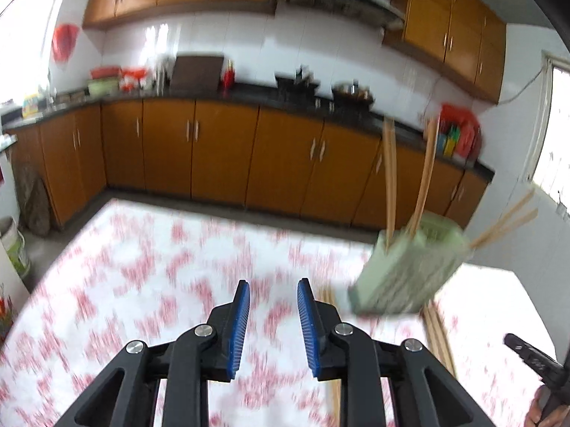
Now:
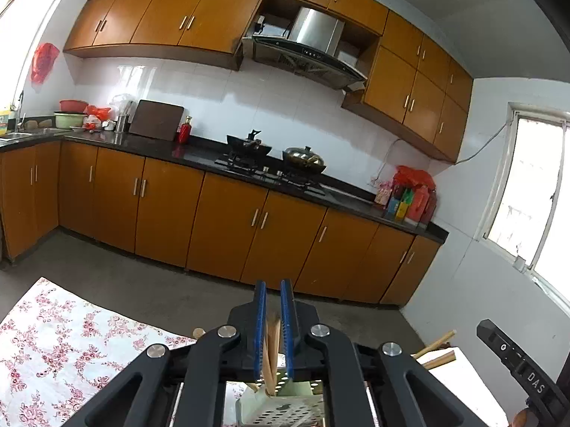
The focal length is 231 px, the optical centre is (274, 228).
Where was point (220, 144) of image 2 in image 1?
[267, 88]
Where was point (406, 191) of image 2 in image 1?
[452, 128]
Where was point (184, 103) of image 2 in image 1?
[224, 52]
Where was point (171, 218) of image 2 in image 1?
[228, 157]
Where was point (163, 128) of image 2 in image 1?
[205, 78]
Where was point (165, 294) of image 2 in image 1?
hidden
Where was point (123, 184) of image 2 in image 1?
[174, 131]
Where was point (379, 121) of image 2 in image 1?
[420, 59]
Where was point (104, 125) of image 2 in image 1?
[143, 84]
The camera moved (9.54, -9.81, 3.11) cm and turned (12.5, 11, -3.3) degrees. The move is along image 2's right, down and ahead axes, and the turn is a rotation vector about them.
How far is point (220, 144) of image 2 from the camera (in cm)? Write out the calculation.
In image 1: (267, 88)
Lens distortion: too large to triangulate
Depth by eye ≈ 165.2 cm
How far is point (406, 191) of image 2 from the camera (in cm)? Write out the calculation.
In image 1: (452, 128)
Lens distortion: too large to triangulate
Depth by eye ≈ 180.6 cm
